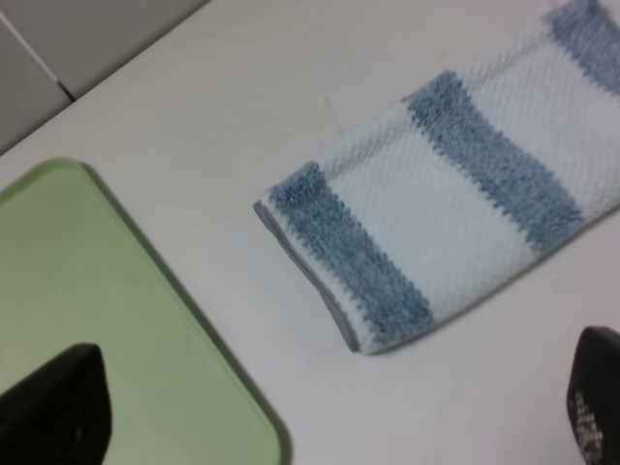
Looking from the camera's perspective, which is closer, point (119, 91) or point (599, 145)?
point (599, 145)

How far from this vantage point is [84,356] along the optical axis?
104 millimetres

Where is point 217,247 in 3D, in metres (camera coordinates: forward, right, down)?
(0.502, -0.079, 0.015)

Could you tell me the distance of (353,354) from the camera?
44.3cm

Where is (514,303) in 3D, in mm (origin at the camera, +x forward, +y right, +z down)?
(437, 151, 54)

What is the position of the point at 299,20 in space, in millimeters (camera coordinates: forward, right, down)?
(593, -10, -210)

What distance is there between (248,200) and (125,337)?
152 millimetres

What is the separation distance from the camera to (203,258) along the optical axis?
0.499 m

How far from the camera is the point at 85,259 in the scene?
517 mm

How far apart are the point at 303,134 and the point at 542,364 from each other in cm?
27.5

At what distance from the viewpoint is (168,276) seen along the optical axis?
49.7 cm

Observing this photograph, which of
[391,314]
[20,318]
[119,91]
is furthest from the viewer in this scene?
[119,91]

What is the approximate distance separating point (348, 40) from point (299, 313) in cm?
27.5

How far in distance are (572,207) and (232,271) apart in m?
0.267

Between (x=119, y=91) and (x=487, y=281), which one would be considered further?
(x=119, y=91)

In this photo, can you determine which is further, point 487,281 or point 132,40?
point 132,40

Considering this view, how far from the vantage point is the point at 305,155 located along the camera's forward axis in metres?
0.525

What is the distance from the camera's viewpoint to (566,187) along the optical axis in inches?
17.25

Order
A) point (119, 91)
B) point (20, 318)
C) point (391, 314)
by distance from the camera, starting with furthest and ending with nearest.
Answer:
point (119, 91), point (20, 318), point (391, 314)

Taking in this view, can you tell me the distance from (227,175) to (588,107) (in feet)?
0.993

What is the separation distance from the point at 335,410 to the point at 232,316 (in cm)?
11.1

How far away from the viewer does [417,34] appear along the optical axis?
560mm

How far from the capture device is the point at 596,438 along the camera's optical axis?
0.331 ft
